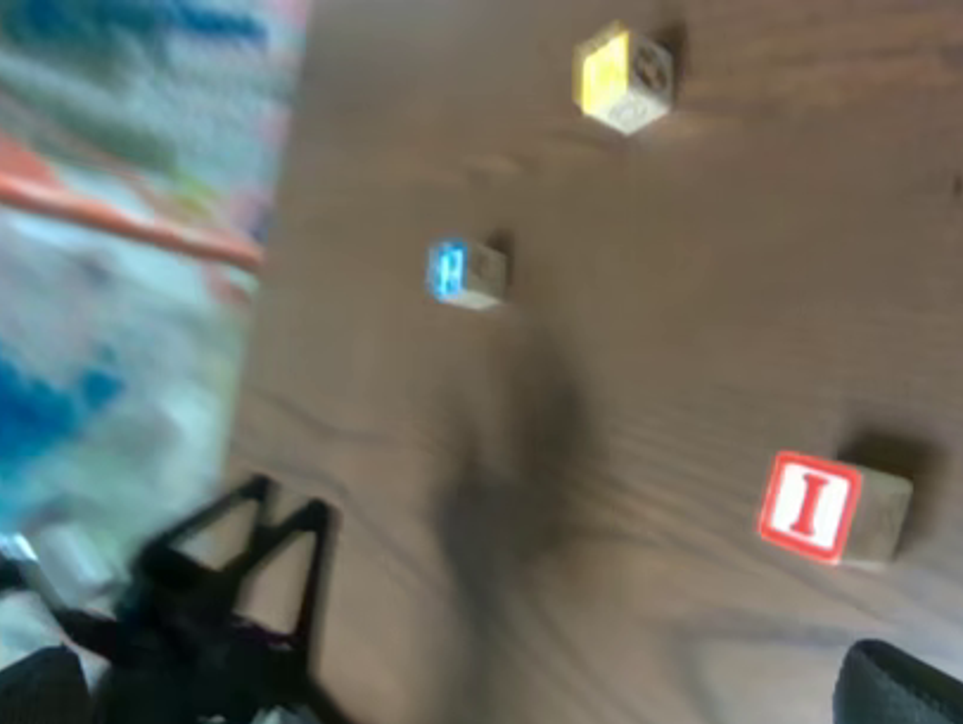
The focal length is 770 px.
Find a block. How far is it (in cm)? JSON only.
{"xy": [833, 502], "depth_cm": 23.4}
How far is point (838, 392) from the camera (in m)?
0.27
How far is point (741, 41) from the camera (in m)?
0.32
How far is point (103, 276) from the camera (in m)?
1.00
